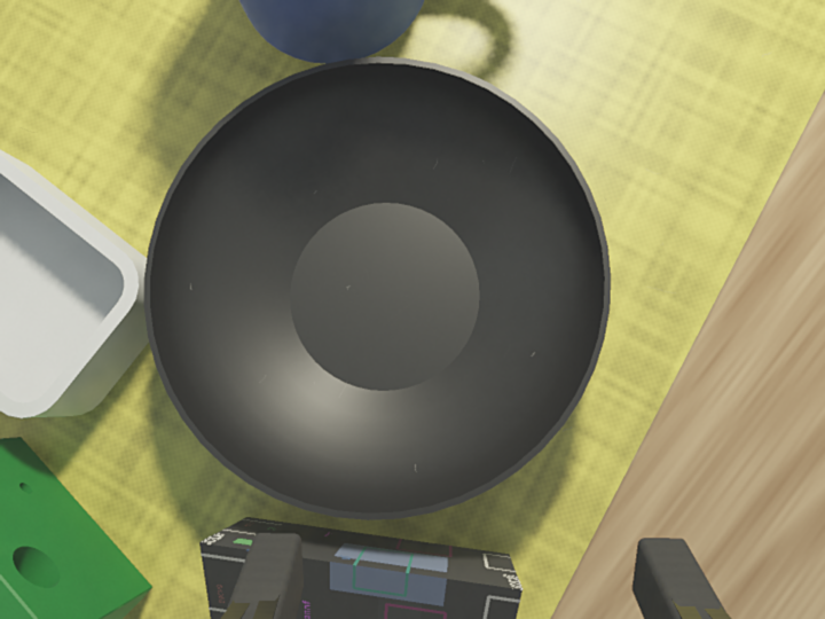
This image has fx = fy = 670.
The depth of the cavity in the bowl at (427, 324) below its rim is 1.3 inches.
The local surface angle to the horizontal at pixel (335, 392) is 28°.
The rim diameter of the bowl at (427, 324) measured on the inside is 5.3 inches.
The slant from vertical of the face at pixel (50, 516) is 0°.
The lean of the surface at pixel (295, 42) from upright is 0°.
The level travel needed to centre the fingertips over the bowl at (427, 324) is 2.9 inches.
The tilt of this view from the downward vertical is 9°.
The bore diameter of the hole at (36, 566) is 0.6 inches.
